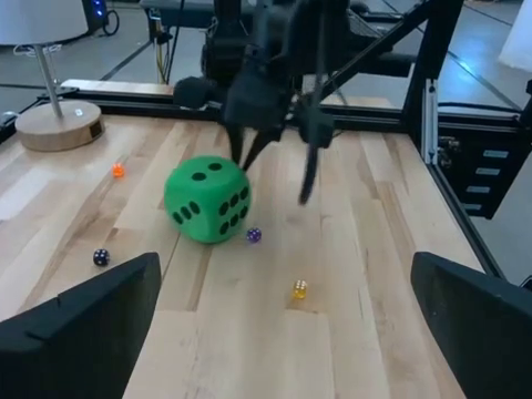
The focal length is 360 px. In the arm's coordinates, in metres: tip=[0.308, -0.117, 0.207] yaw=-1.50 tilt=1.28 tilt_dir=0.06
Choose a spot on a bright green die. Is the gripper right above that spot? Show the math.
Bright green die: pixel (206, 188)
Where the gripper would land: below the image
Error right in the image ~ -0.057 m
Error up in the image ~ 0.236 m
Image right, in the arm's axes = (cos(yaw), sin(yaw)) = (cos(-1.50), sin(-1.50)) = (0.071, -0.997)
Image up, in the arm's axes = (-sin(yaw), cos(yaw)) = (0.997, 0.071)
Move = error right * image right + error up * image up = -0.057 * (0.071, -0.997) + 0.236 * (0.997, 0.071) = (0.231, 0.074) m
Target = tip + move = (0.308, -0.117) + (0.231, 0.074) = (0.539, -0.043) m
Distance to move = sqrt(0.231**2 + 0.074**2) = 0.243 m
Lined up (within 0.02 m)? 0.243 >= 0.02, so no
